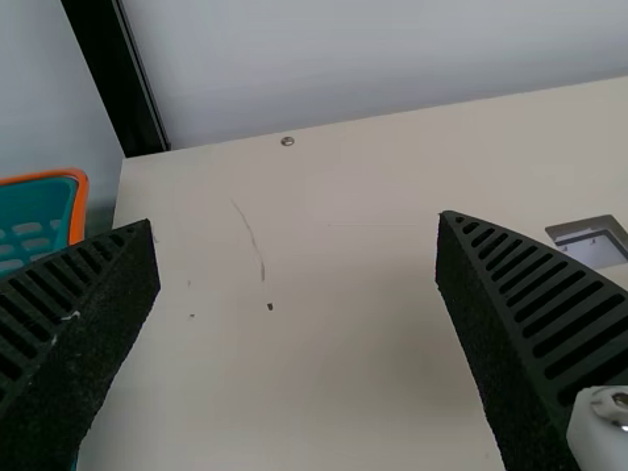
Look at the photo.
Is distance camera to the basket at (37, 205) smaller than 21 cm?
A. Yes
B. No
B

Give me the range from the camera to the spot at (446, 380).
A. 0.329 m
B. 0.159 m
A

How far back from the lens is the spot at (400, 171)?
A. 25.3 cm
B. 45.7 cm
B

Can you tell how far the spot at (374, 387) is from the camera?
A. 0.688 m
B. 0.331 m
B

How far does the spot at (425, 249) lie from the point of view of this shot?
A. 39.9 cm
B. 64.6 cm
A

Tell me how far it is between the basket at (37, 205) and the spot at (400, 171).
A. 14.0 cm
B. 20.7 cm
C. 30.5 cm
C

